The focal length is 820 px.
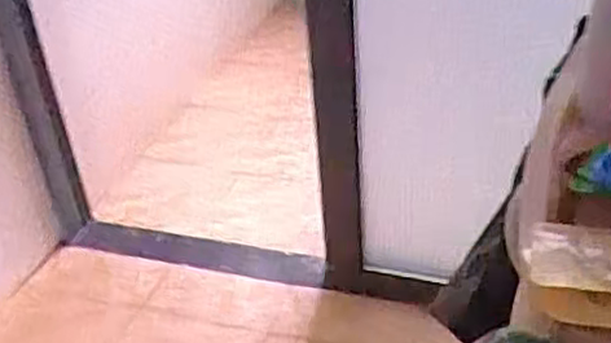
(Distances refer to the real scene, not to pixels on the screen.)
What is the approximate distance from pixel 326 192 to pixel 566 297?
1.345 m

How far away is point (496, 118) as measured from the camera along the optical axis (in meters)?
1.291

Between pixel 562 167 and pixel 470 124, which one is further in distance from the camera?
pixel 470 124

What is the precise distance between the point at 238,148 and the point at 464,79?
2.484ft

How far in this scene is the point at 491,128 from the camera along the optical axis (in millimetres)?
1331

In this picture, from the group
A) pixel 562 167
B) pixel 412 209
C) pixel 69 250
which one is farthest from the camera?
pixel 69 250

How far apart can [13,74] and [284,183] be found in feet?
1.947

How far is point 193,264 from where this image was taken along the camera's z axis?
1.703 m

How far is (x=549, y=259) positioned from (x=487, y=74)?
74.1 centimetres

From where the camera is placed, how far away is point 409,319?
1.523 m

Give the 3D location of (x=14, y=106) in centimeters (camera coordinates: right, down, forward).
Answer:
(-58.6, -13.0, 171.9)

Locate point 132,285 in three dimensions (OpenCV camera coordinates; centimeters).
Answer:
(-34.6, 23.1, 168.3)

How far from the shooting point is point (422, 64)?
4.223ft

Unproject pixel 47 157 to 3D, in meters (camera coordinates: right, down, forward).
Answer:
(-0.546, -0.029, 1.795)

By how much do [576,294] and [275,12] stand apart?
1603mm

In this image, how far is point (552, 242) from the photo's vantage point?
1.701 feet

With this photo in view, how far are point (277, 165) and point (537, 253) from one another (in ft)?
4.434

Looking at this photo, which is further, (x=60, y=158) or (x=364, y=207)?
(x=60, y=158)

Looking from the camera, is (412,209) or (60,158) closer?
(412,209)

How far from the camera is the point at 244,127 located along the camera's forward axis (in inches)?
75.44

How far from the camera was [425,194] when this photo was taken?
1538 mm

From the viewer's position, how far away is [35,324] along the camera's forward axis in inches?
64.36

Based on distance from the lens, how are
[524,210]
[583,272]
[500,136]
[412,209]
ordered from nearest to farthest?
[583,272] < [524,210] < [500,136] < [412,209]
